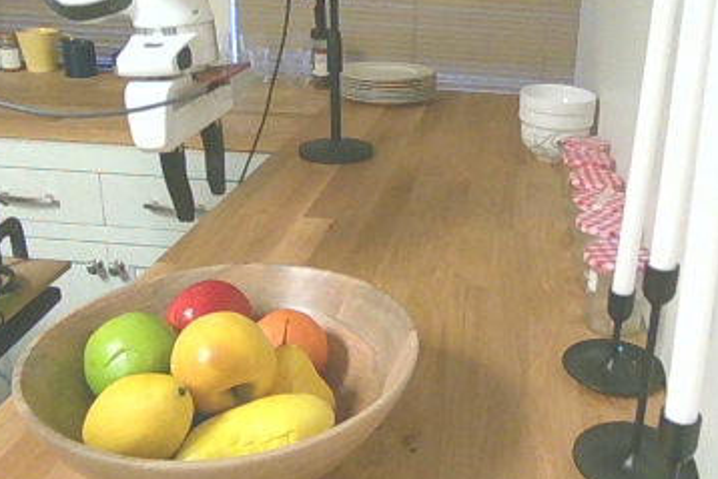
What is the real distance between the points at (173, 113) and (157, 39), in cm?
8.1
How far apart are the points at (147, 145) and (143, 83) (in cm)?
6.4
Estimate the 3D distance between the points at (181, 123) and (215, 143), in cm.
10.9
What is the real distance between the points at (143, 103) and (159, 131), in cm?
3.3
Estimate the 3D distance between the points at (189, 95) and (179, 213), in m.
0.136
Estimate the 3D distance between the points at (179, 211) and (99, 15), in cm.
23.0
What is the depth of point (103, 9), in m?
0.829
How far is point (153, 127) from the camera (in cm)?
81.6
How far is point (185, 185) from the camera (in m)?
0.883
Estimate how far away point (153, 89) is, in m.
0.810
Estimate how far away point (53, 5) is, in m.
0.829
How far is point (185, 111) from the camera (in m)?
0.867
